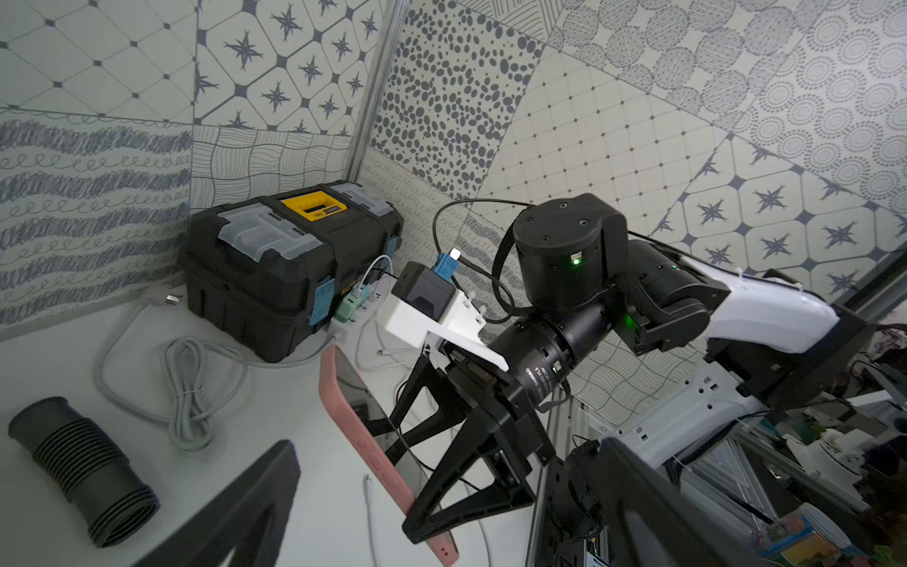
> my fingertips and the toolbox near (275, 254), less than 200 millimetres apart?
No
